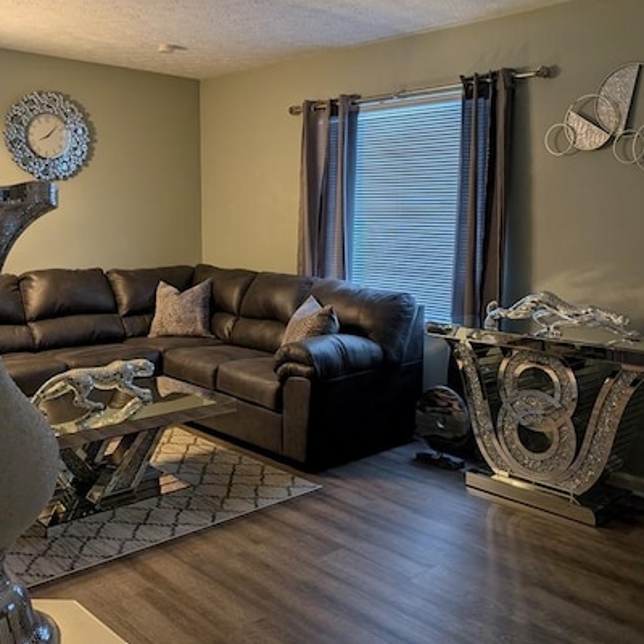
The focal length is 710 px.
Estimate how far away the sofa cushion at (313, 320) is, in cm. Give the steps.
Edge pixels: (281, 340), (339, 326)
Physical span ≈ 35.3 cm
Apparent span = √((339 - 281)² + (340 - 326)²) = 60 px
Distance = focal length × physical span / apparent span = 710 × 35.3 / 60 = 417.7 cm
